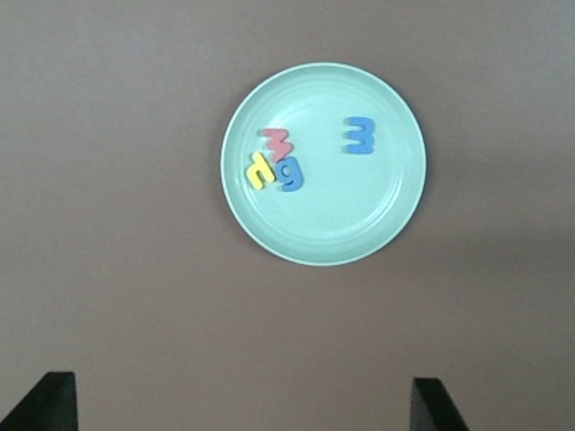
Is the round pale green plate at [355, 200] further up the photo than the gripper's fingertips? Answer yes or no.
Yes.
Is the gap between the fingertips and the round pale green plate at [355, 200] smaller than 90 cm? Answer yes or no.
Yes.
